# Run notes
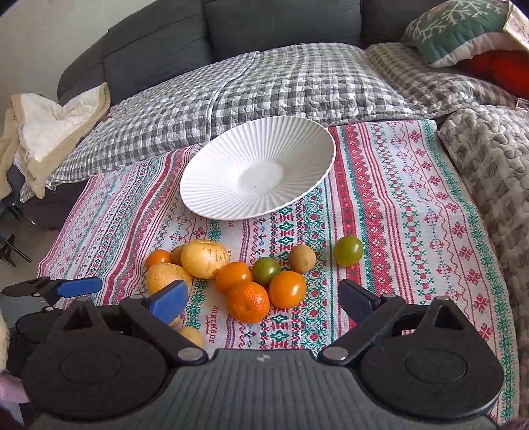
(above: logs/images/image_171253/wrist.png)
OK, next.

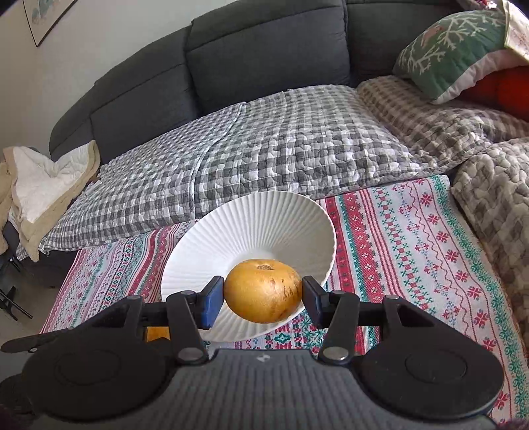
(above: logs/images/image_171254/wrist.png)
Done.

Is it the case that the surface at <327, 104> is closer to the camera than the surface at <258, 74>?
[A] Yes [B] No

[A]

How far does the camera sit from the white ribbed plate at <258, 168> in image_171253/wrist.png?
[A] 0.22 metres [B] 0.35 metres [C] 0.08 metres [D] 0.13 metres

[B]

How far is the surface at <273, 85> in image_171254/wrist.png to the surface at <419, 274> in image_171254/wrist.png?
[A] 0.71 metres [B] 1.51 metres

[A]

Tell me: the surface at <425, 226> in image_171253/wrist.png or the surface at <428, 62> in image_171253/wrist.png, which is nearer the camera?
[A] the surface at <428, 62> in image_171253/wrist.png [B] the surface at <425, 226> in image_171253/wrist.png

[B]

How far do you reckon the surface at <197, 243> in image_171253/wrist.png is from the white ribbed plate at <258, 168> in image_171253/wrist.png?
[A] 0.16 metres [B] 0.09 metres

[A]

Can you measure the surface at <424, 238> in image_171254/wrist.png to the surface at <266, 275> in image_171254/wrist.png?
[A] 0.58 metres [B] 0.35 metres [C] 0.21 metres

[C]

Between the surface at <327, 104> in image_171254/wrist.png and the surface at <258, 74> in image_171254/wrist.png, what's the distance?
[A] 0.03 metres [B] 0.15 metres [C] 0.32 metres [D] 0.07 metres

[C]

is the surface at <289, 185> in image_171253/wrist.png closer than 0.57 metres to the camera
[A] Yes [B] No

[A]

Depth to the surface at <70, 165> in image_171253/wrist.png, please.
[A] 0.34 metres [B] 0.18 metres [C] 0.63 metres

[C]

